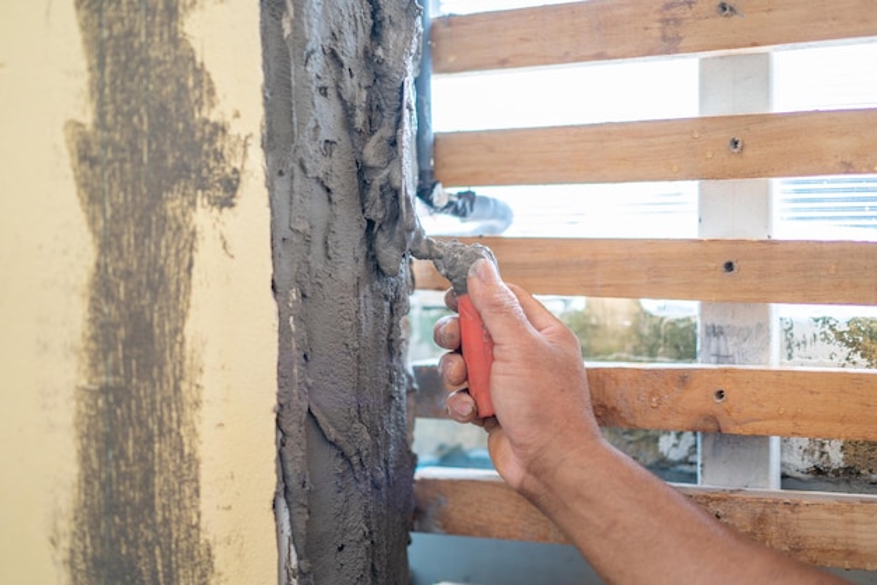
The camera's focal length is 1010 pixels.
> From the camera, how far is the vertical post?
102.4 cm
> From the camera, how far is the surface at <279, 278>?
81.0 cm
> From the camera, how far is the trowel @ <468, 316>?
87.8 cm
